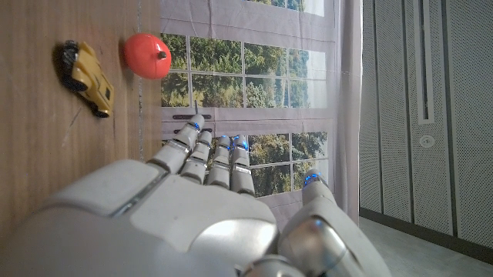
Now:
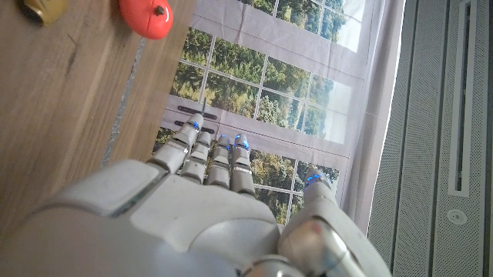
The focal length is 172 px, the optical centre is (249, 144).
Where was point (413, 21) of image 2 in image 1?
out of view
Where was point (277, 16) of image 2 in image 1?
out of view
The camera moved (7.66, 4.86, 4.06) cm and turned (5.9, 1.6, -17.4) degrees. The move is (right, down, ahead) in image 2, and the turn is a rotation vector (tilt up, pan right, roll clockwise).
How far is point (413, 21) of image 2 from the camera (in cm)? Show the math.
Match in image 1: out of view, so can't triangulate
Estimated depth ≈ 101.4 cm
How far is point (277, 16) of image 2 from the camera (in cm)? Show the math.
Match in image 1: out of view, so can't triangulate
Estimated depth ≈ 62.3 cm
